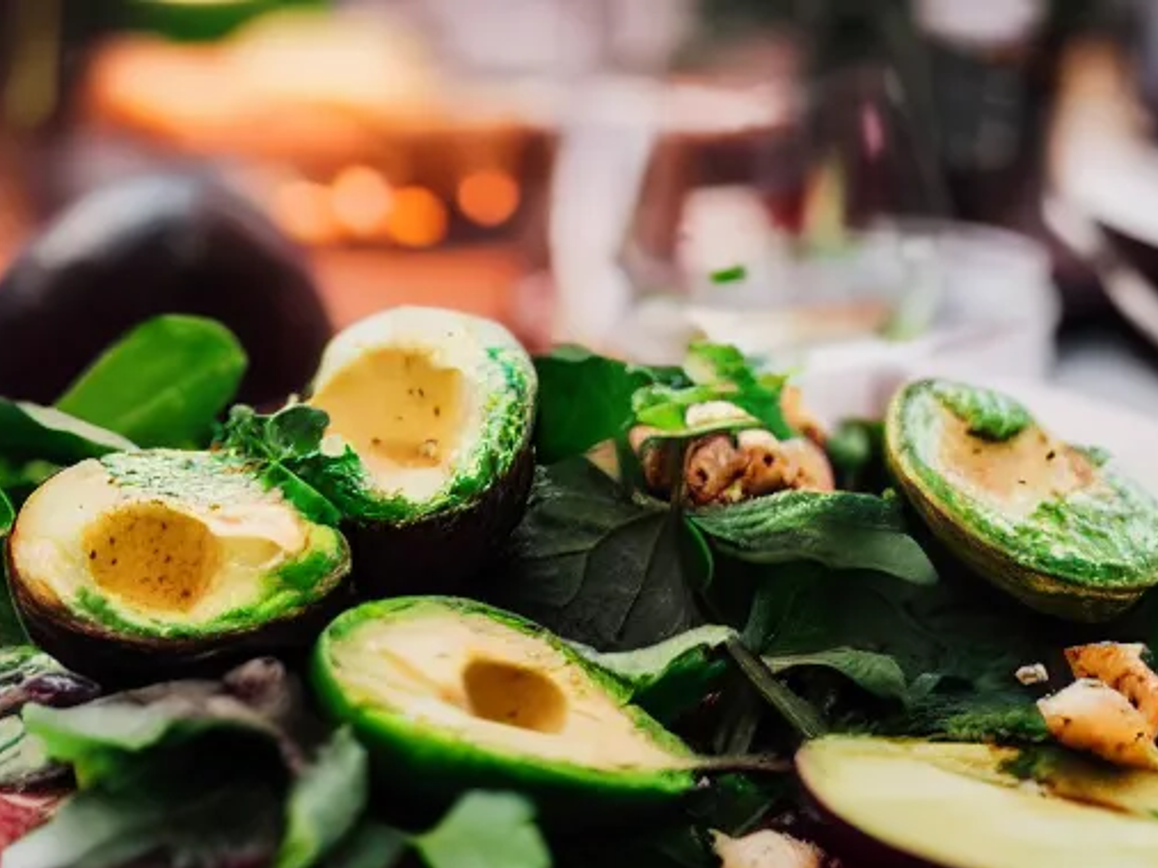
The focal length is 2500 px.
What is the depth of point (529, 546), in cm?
47.5
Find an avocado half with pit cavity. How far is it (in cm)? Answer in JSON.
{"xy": [493, 713], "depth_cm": 43.7}
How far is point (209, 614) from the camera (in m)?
0.435
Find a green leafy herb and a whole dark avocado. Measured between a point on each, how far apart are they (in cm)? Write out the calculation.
Green leafy herb: at (147, 834), depth ≈ 41.2 cm
Whole dark avocado: at (143, 285), depth ≈ 66.1 cm
Gap across the image ≈ 12.5 cm
Depth gap = 66.1 − 41.2 = 24.9 cm
Total distance = √(gap across the image² + depth gap²) = √(12.5² + 24.9²) = 27.9 cm
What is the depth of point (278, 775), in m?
0.423
